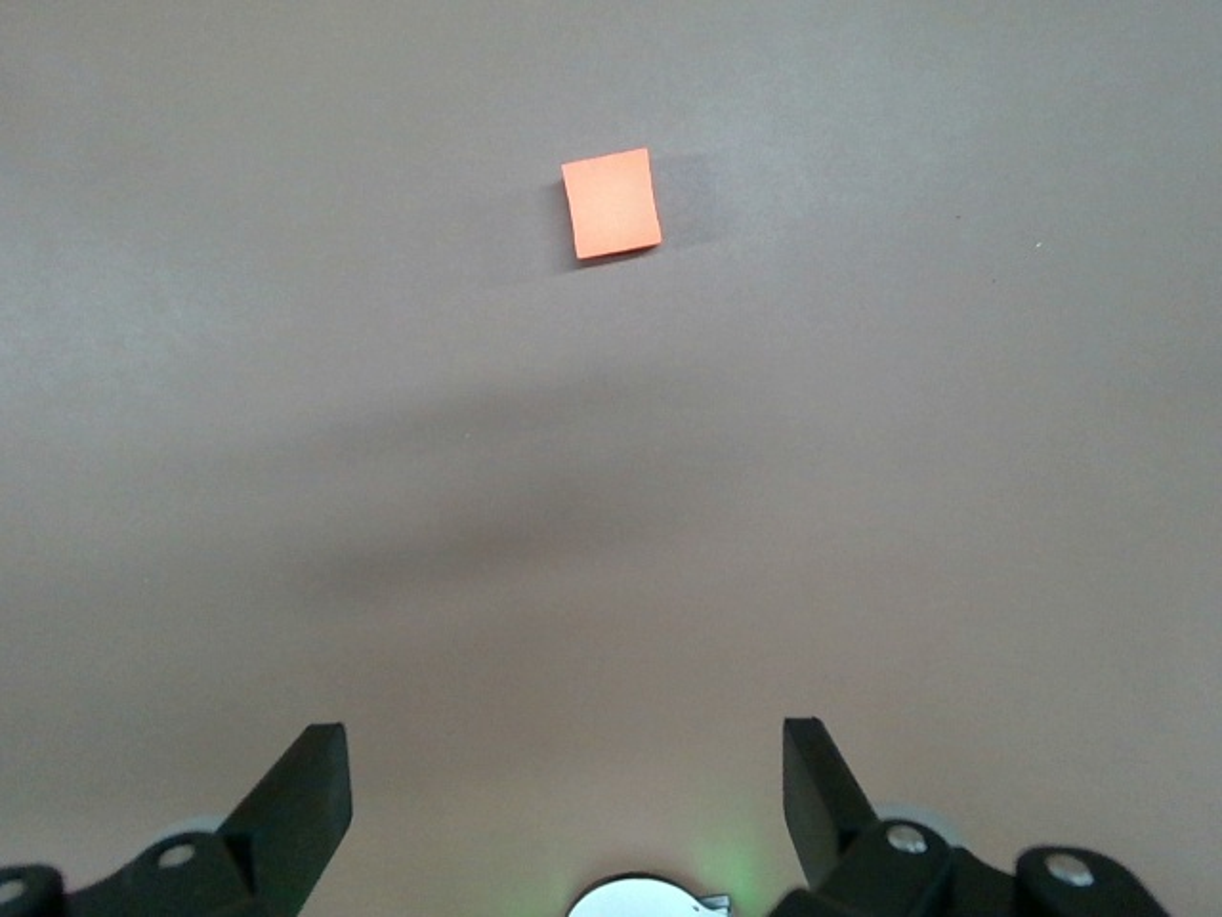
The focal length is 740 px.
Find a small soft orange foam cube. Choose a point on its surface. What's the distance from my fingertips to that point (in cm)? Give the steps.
Where the fingertips would meet: at (567, 730), depth ≈ 16.4 cm
Small soft orange foam cube: at (608, 190), depth ≈ 50.8 cm
Ahead = object depth − fingertip depth = 50.8 − 16.4 = 34.4 cm
Right of the fingertips ≈ 0.5 cm
Down from the fingertips ≈ -24.7 cm
Total distance = √(ahead² + right² + down²) = √(34.4² + 0.5² + (-24.7)²) = 42.4 cm
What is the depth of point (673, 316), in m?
0.57
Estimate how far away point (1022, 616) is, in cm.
62.7
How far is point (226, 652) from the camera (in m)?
0.65
